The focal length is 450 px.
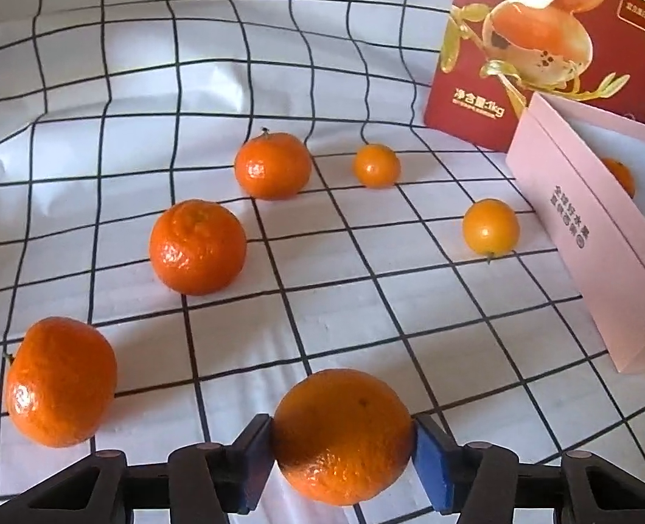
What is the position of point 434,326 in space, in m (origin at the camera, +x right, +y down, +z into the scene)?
(0.053, 0.030, 0.212)

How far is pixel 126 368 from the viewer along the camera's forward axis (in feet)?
0.589

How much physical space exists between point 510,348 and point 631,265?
0.080m

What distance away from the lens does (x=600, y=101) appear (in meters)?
0.301

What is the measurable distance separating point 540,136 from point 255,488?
0.286m

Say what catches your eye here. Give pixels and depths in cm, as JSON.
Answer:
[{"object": "black grid", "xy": [338, 292], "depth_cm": 22.1}, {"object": "mandarin", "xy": [343, 434], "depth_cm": 12.0}, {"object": "tall red snack package", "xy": [570, 17], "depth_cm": 26.1}]

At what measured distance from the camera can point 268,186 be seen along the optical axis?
0.255 metres

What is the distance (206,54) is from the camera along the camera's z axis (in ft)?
0.866

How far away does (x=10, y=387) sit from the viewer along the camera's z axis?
12.5cm

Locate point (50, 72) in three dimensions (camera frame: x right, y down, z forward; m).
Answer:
(-0.178, -0.130, 0.242)

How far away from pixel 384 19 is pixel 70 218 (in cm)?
28.3

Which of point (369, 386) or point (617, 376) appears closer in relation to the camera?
point (369, 386)

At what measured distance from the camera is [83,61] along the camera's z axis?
0.244 meters

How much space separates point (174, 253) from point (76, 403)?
0.260 feet

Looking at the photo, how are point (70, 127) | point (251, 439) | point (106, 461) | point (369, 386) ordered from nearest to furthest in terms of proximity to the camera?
1. point (106, 461)
2. point (251, 439)
3. point (369, 386)
4. point (70, 127)

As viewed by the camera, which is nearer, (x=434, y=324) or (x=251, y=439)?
(x=251, y=439)

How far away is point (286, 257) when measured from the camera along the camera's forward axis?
9.29 inches

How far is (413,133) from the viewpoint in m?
0.354
